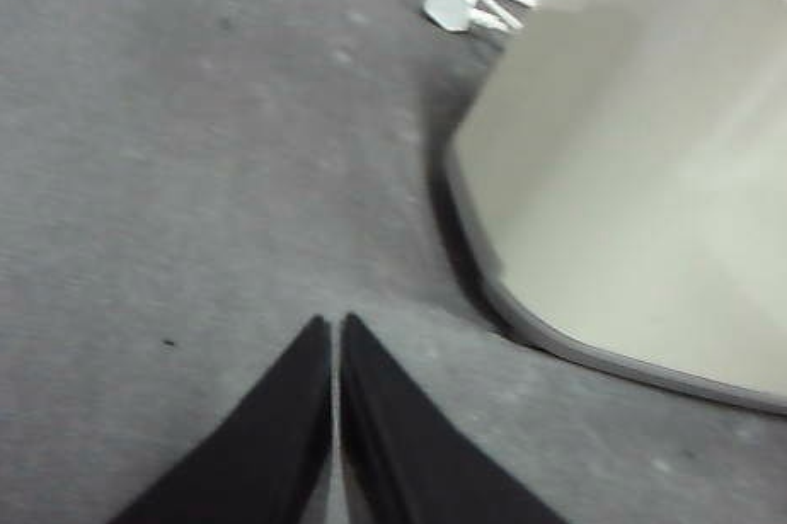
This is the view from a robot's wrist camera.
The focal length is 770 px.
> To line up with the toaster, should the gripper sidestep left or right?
right
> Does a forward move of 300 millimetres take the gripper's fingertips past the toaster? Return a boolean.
true
